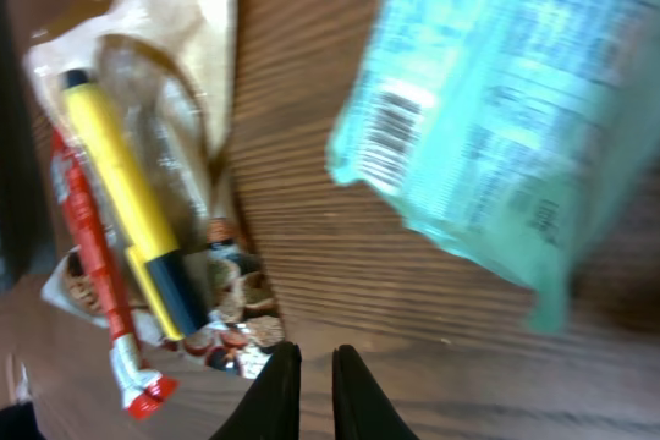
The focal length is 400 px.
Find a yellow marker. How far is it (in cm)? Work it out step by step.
Pixel: (154, 254)
Opposite edges: (70, 71), (189, 332)
Size in pixels = √((189 − 70)² + (332 − 71)²) = 287 px
Real size ≈ 11.5 cm
Depth = focal length × real size / size in pixels = 400 × 11.5 / 287 = 16.0 cm
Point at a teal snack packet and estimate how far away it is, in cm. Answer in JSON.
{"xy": [507, 121], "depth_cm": 9.3}
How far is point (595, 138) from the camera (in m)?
0.091
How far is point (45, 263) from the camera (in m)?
0.395
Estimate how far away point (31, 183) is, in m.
0.390
